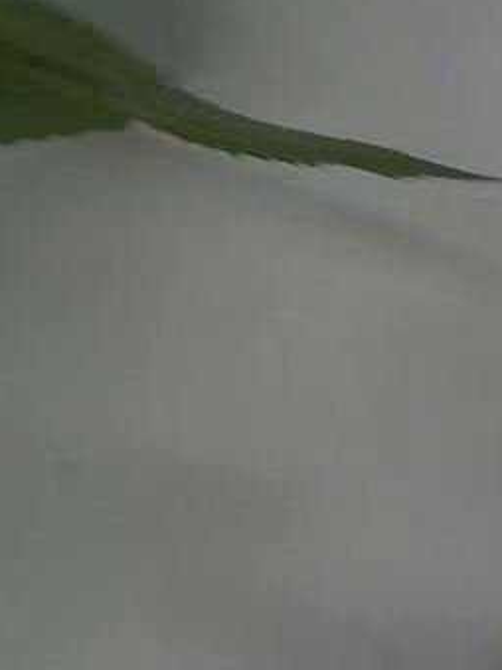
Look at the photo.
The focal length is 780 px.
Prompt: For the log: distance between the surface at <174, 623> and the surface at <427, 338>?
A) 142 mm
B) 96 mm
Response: B

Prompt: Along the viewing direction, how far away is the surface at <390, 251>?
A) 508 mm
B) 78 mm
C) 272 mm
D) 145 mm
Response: D

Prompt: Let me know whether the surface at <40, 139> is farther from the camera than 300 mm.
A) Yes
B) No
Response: B

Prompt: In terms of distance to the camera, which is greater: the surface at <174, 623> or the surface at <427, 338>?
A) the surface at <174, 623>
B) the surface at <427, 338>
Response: A

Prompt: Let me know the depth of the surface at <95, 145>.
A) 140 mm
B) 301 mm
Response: A

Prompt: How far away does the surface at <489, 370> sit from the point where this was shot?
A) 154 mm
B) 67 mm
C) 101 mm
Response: A

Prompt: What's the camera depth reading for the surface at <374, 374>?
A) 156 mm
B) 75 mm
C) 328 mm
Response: A

